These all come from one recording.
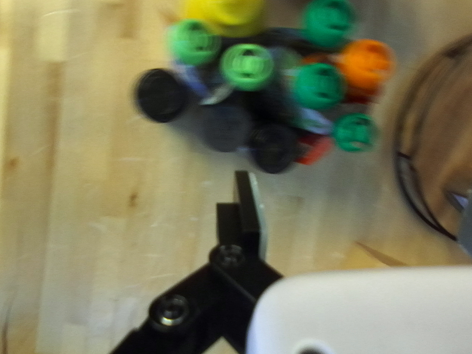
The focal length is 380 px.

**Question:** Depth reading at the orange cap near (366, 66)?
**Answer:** Depth: 10.6 in.

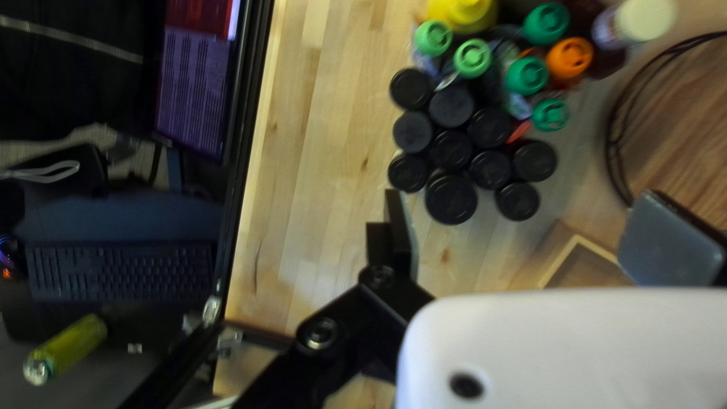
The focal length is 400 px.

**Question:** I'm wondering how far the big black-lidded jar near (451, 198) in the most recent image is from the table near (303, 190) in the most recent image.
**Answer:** ~9.1 in

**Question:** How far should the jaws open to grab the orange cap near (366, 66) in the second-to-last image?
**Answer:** I'd say 1.4 in.

